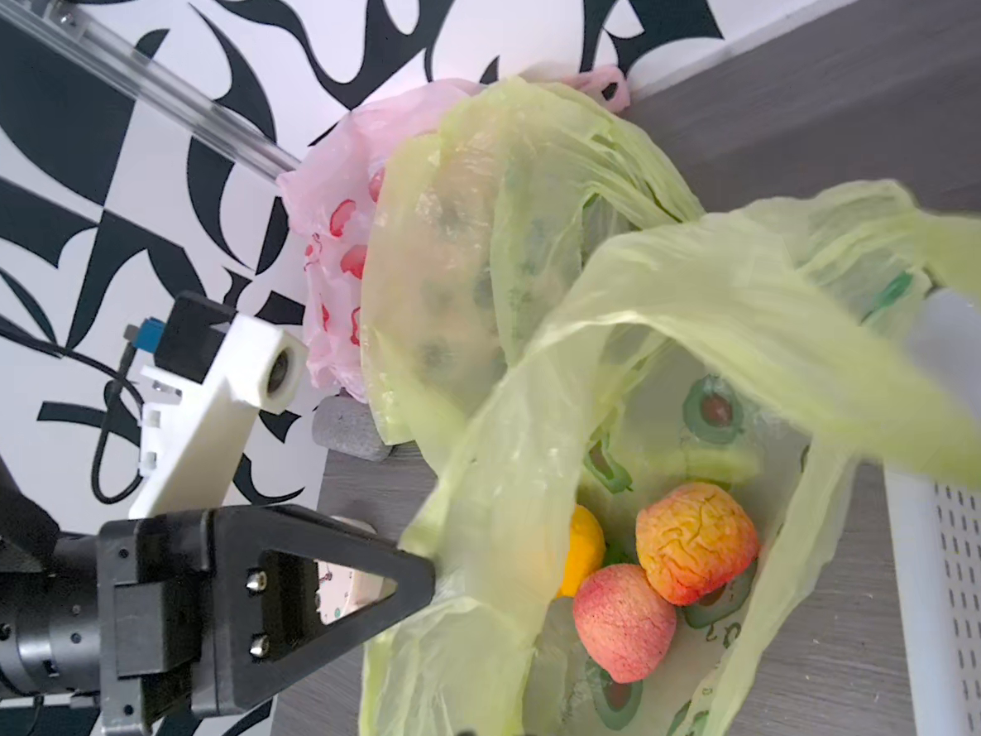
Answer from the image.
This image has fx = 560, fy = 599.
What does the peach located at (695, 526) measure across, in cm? 6.4
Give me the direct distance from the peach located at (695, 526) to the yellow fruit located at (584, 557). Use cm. 9.1
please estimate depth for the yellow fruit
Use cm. 37.6
